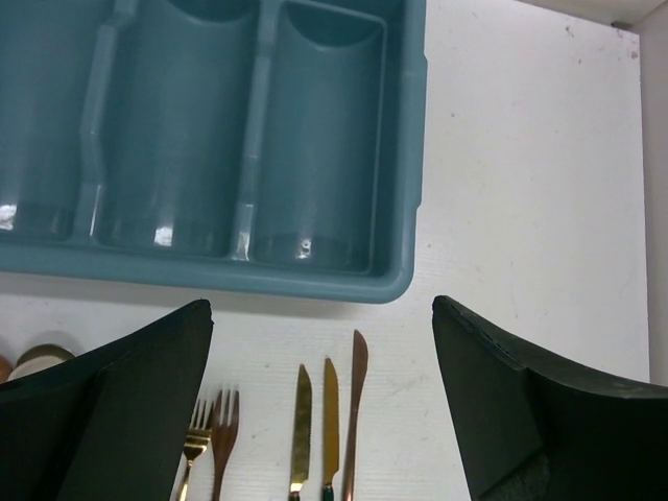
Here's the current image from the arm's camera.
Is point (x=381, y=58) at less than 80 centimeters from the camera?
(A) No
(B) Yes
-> (B)
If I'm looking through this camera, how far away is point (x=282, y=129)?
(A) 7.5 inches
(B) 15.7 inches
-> (B)
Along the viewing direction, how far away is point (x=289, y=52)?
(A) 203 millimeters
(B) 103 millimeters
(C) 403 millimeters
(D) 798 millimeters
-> (C)
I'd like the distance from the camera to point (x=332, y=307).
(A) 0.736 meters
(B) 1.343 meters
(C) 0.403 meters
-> (C)
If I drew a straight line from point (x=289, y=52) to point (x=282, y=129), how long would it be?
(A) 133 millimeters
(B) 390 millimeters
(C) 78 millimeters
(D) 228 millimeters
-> (C)
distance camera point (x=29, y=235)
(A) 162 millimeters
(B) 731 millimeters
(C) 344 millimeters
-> (C)
